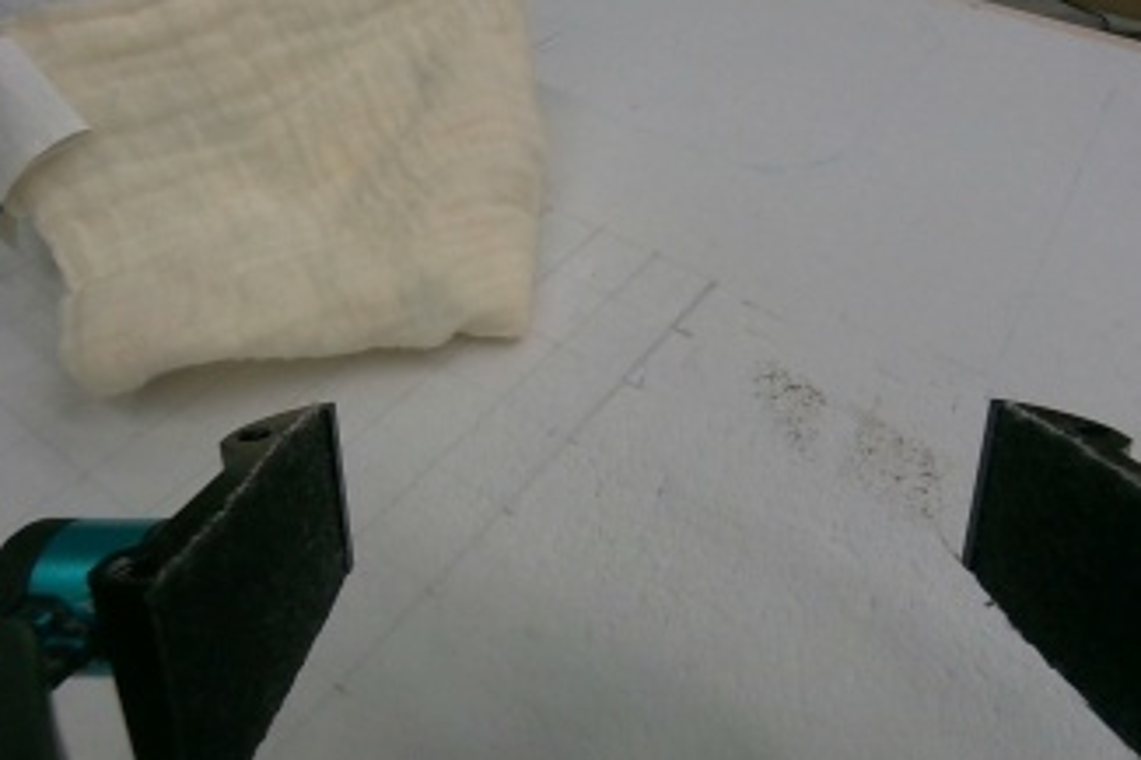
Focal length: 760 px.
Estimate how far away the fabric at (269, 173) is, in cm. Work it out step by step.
Real size ≈ 13.7 cm
Opposite edges: (8, 209), (539, 137)
Apparent size = √((539 − 8)² + (209 − 137)²) = 536 px
Distance from the camera = focal length × real size ÷ apparent size = 760 × 13.7 ÷ 536 = 19.4 cm
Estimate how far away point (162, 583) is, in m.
0.061
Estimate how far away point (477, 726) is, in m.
0.132
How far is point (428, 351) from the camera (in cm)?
19.3
